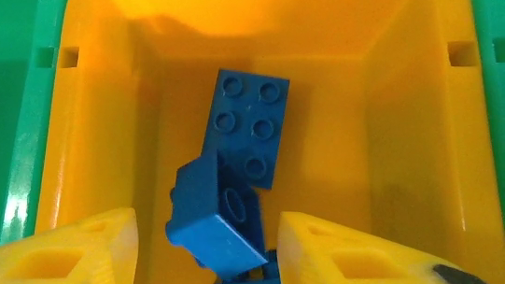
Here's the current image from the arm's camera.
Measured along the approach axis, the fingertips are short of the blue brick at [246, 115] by 2.7 inches.
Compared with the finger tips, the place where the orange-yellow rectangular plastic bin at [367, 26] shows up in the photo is higher.
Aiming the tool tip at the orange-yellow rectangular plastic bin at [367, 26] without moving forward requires 2.3 inches to the right and 1.4 inches up.
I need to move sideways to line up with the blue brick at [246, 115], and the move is 0.6 inches to the right.
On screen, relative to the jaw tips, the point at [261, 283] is lower.
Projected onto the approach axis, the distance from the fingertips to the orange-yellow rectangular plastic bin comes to 2.5 inches.
